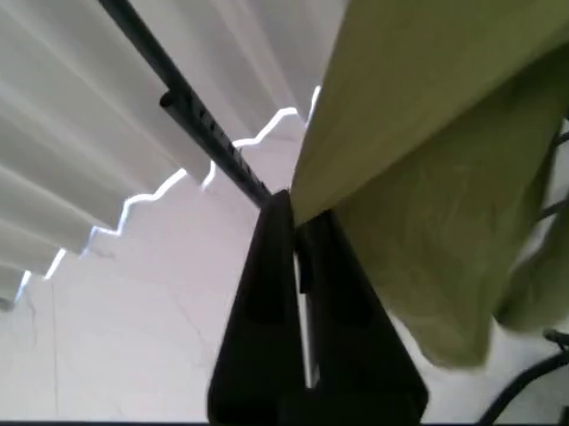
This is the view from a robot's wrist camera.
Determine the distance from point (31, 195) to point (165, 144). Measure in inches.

18.1 in

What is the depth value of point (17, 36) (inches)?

33.3 in

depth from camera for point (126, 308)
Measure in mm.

1226 mm

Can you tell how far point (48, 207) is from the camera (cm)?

123.2 cm

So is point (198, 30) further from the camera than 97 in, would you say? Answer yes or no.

no

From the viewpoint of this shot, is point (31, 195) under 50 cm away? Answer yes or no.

no

